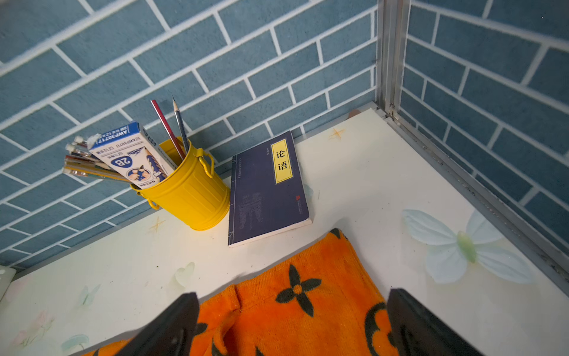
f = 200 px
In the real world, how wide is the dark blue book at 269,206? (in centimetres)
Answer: Around 12.9 centimetres
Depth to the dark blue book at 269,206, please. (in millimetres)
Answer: Around 315 millimetres
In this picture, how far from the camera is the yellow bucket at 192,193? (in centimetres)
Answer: Around 29.2 centimetres
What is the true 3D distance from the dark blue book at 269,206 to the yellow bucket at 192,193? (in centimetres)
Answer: Around 11.5 centimetres
